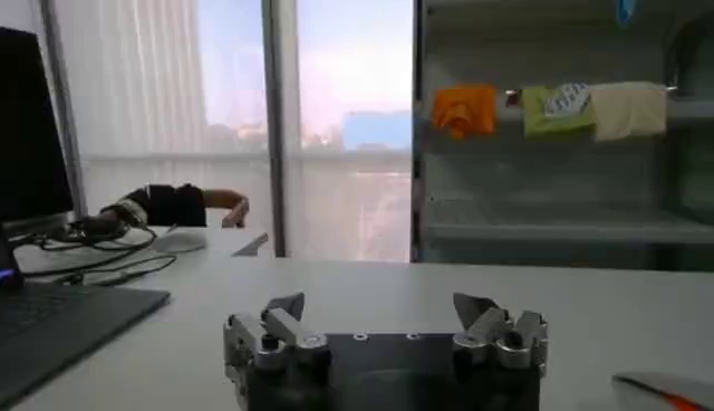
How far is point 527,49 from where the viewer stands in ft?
4.66

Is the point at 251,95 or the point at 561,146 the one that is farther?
the point at 251,95

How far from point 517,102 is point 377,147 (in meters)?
0.72

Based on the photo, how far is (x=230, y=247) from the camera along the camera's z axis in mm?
760

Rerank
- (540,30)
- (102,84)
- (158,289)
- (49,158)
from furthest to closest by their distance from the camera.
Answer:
1. (102,84)
2. (540,30)
3. (49,158)
4. (158,289)

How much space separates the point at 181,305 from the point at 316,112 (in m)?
1.47

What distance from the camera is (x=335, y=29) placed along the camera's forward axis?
1.74m

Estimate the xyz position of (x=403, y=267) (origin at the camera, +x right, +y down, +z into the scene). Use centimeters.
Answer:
(7.7, 9.8, 63.1)

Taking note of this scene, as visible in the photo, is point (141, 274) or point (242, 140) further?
point (242, 140)

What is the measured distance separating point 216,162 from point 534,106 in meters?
1.57

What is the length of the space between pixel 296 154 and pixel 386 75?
0.59 metres

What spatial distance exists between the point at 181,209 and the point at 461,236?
50.58 inches

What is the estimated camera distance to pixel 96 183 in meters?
2.14

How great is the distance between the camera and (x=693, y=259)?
132.1cm

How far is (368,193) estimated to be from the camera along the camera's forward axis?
1.85m

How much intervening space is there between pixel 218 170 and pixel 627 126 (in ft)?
5.89

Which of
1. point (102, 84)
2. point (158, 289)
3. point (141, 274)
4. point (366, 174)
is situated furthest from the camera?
point (102, 84)

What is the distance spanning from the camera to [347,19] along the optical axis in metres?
1.72

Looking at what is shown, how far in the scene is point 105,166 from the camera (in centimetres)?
211.0

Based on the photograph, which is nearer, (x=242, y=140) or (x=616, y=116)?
(x=616, y=116)

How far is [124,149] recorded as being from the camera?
2069 millimetres

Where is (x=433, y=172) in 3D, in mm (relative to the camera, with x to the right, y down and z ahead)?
(314, -157, 1540)

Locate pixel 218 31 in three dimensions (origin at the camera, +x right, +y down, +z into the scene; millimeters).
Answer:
(-711, -903, 1855)
